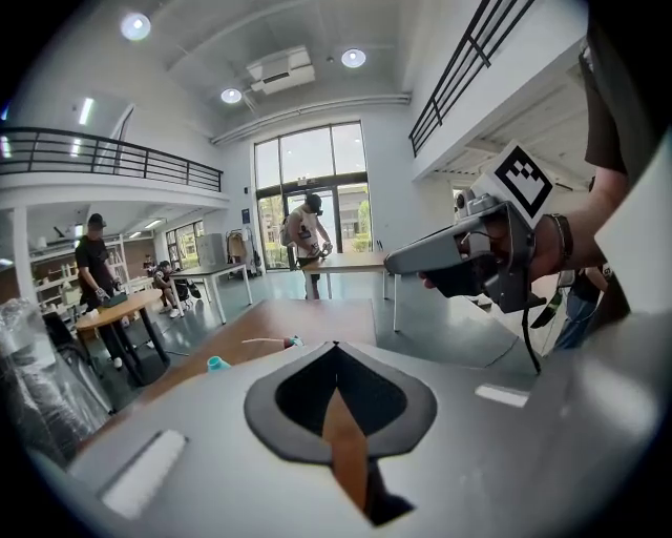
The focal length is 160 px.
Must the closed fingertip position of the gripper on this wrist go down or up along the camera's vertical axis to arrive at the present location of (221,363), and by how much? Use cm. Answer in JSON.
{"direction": "down", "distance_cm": 11.6}

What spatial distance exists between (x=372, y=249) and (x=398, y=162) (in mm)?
2420

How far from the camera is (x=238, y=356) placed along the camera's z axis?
395 millimetres

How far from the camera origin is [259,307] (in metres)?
0.740

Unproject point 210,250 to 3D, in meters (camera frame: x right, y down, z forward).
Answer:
(-3.847, -0.428, 4.141)

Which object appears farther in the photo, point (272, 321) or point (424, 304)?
point (424, 304)

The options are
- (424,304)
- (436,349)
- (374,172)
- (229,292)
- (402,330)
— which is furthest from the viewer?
(374,172)

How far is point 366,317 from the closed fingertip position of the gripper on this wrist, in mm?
525

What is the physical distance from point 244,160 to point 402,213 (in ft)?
16.154

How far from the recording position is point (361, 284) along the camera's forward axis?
3180 mm

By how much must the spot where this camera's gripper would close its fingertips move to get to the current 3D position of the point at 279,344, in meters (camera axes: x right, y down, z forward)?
(-0.186, 0.201, 0.350)

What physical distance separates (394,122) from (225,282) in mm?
6506

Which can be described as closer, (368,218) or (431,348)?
(431,348)

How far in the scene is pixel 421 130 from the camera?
2.677 m

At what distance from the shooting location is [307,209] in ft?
5.947

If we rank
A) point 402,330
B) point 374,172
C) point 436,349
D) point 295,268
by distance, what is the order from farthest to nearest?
point 295,268
point 374,172
point 402,330
point 436,349

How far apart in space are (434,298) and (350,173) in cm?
366.6

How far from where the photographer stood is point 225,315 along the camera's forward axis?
7.000 ft

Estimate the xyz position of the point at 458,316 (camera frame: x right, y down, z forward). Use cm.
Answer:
(153.7, 65.7, 164.9)

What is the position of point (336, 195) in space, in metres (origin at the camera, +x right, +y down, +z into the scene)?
(0.024, -1.892, 4.172)

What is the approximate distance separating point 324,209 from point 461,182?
153.50 inches

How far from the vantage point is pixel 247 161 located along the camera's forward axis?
3.972 metres

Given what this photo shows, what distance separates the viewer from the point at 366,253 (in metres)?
2.216

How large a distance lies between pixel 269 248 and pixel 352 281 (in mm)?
2942

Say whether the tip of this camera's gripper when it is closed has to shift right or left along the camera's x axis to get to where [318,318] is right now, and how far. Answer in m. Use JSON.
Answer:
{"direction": "left", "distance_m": 0.077}

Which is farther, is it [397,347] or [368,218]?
[368,218]

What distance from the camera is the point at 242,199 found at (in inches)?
166.36
